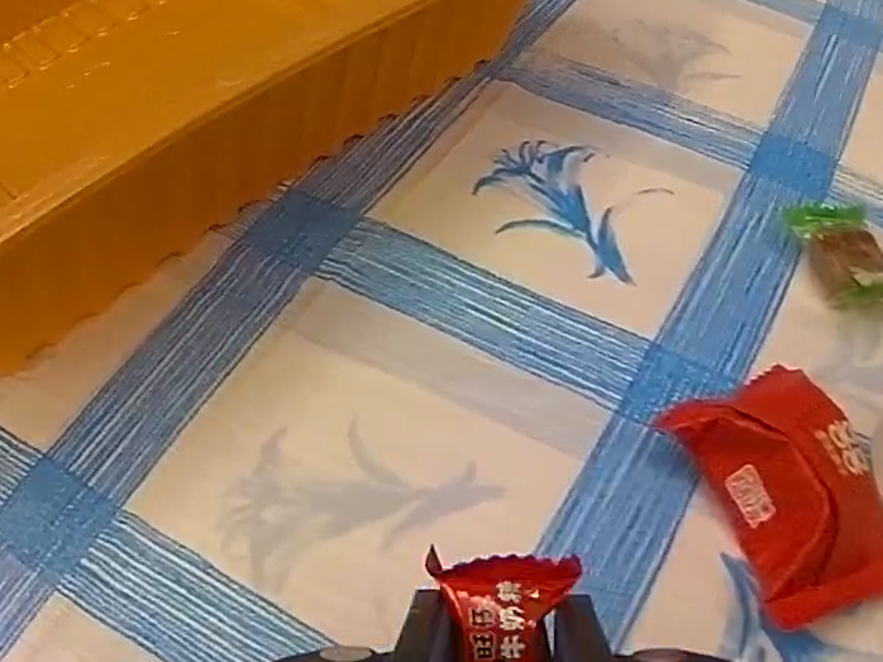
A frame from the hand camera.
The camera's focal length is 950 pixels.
**If the robot visits the flat red packet seen at column 797, row 494 first and then the small red candy seen at column 505, row 658, which way does it travel between them, right or left?**
Left.

**Suppose a straight sweep across the picture passes the green-ended candy seen at column 848, row 260 and then the small red candy seen at column 505, row 658. Does it end on the left or right side?**
Left.

**When painting this scene from back to front, would the green-ended candy seen at column 848, row 260 be painted before the small red candy seen at column 505, row 658?**
Yes.

**From which side should air be blown at the orange tray seen at column 152, row 51 to move it away from the photo's middle, left or right?**
Right.

